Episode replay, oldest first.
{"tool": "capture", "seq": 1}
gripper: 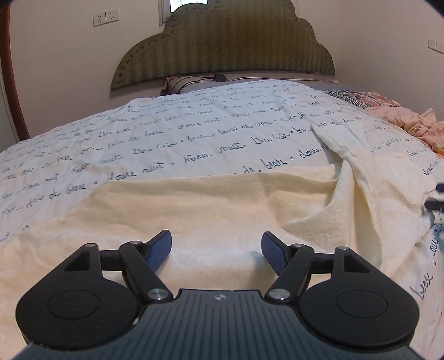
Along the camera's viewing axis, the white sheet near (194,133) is 39.1 cm out.
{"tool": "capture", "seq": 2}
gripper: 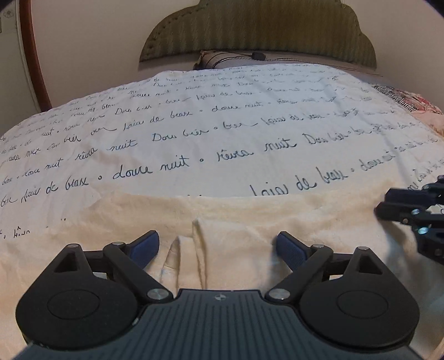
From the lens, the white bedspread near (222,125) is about 29.3 cm away.
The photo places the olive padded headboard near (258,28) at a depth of 106.6 cm.
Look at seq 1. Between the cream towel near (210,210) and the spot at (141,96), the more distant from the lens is the spot at (141,96).
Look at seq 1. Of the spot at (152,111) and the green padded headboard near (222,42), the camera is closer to the spot at (152,111).
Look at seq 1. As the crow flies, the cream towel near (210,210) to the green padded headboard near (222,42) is 147.8 cm.
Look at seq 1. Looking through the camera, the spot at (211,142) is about 35.5 cm away.
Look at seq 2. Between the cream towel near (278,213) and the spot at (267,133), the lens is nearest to the cream towel near (278,213).
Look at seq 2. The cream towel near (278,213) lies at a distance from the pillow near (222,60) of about 99.3 cm.
